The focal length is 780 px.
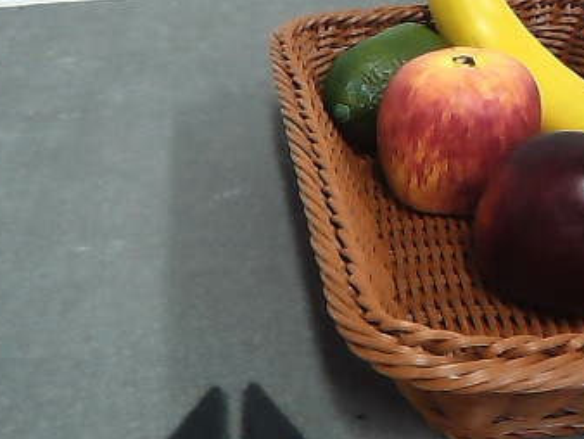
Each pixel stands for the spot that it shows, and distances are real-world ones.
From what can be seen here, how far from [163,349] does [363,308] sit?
106mm

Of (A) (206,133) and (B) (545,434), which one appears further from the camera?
(A) (206,133)

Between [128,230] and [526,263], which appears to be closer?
[526,263]

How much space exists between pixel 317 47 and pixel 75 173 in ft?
0.495

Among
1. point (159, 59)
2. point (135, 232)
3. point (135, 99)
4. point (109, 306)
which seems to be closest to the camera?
point (109, 306)

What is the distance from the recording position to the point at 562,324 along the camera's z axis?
0.973 ft

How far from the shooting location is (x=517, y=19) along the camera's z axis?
40.8 cm

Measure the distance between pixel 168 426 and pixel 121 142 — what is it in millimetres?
226

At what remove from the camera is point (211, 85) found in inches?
20.68

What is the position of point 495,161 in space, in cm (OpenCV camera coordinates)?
(8.3, -2.4, 33.0)

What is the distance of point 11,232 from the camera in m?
0.378

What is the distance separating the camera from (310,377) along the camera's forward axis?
29.0cm

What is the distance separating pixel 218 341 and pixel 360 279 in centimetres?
9.1

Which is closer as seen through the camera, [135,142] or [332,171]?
[332,171]

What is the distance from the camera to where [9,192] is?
1.342 feet

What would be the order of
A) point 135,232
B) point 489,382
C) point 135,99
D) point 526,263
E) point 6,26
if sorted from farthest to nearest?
point 6,26, point 135,99, point 135,232, point 526,263, point 489,382

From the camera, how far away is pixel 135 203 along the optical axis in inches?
15.65

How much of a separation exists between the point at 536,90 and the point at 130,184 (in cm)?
20.6

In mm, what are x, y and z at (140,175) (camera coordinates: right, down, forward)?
(-82, -24, 422)

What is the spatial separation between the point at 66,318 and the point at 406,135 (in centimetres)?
16.2

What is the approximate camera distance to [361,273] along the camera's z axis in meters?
0.240

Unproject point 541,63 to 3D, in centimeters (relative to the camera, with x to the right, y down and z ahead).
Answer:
(11.8, -7.5, 38.5)

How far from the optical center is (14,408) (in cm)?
27.9
